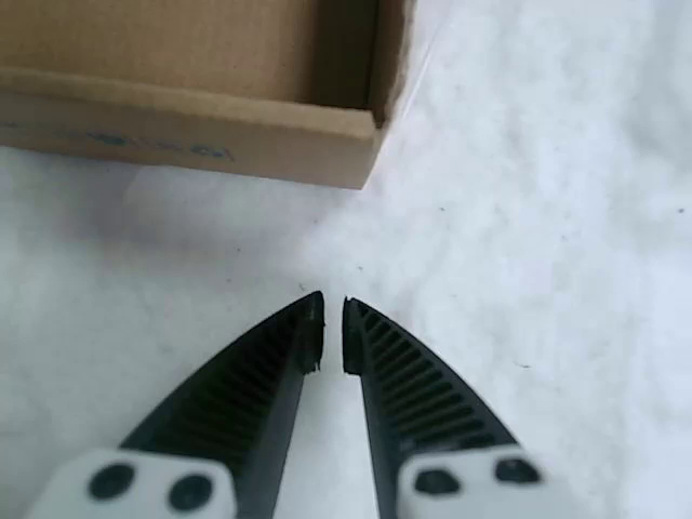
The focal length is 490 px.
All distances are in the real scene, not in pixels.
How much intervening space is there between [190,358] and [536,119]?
0.14m

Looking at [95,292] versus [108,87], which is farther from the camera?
[95,292]

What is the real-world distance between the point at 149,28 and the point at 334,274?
102 mm

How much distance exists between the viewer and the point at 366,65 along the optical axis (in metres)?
0.16

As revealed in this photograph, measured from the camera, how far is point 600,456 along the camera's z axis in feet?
0.53

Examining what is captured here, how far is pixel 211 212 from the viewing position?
0.16 metres

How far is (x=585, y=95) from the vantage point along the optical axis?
170 millimetres

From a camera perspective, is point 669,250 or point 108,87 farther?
point 669,250

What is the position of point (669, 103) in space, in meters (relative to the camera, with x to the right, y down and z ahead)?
(0.106, -0.053, 0.166)

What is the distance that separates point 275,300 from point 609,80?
0.14m

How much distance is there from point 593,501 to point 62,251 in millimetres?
193

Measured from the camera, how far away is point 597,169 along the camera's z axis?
0.548ft

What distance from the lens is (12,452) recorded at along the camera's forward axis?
155 mm

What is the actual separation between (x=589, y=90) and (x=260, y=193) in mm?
119

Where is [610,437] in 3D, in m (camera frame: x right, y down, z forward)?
(0.083, 0.058, 0.160)

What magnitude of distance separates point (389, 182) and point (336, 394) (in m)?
0.07

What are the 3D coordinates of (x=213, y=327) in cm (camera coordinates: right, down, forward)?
(-4.8, 2.2, 16.1)

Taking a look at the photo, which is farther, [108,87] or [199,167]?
[199,167]

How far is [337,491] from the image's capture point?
0.516ft

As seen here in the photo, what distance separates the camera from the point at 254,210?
6.48 inches

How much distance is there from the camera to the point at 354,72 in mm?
163
